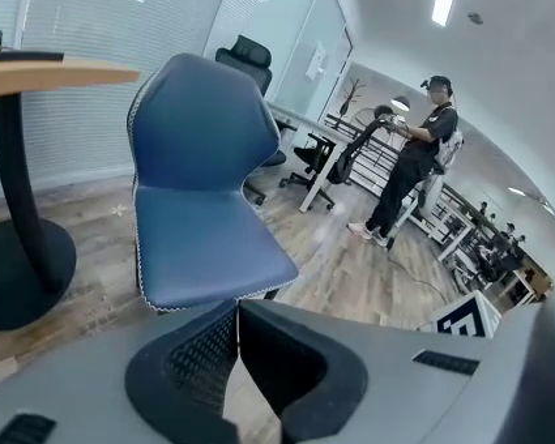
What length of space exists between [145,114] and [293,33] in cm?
199.6

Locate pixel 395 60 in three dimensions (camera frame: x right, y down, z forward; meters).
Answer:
(2.229, -2.725, 2.706)

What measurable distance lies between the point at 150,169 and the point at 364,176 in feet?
13.021

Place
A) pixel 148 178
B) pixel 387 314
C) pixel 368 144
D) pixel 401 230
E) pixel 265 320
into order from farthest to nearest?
1. pixel 368 144
2. pixel 401 230
3. pixel 387 314
4. pixel 148 178
5. pixel 265 320

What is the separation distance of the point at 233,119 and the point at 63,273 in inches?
32.98

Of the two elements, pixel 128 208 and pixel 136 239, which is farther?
pixel 128 208

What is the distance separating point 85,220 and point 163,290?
2.691 ft

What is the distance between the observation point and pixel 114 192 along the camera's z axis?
0.897 meters

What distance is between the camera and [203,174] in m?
0.556

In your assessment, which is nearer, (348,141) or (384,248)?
(348,141)

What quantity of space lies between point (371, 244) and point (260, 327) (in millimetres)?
2087

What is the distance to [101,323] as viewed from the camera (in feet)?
1.510

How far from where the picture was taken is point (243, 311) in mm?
98

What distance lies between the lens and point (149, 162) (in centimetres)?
43.1

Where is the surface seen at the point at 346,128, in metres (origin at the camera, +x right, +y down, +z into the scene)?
(1.332, -1.686, 3.433)

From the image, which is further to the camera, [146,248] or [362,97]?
[362,97]

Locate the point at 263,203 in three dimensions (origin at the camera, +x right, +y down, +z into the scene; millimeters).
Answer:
(-110, -149, 1553)

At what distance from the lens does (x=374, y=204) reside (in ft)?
10.561

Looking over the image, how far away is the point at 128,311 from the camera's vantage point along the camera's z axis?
0.547 m

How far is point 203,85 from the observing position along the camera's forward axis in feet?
1.383

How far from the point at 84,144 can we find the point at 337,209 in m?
2.339

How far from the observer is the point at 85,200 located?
2.442ft

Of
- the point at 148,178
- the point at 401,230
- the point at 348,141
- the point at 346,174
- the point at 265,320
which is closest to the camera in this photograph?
the point at 265,320
